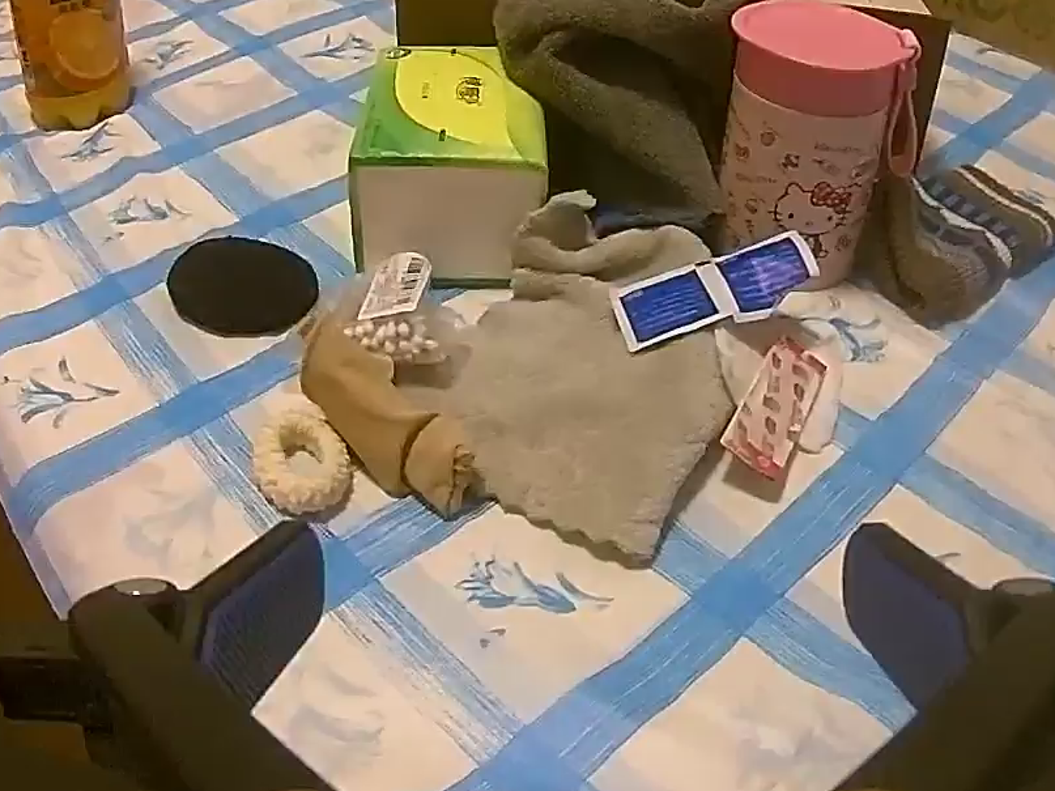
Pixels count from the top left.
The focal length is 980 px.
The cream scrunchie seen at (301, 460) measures 4.1cm across.
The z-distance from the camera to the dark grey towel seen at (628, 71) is 51.8cm.
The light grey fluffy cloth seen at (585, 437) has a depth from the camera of 41.6cm.
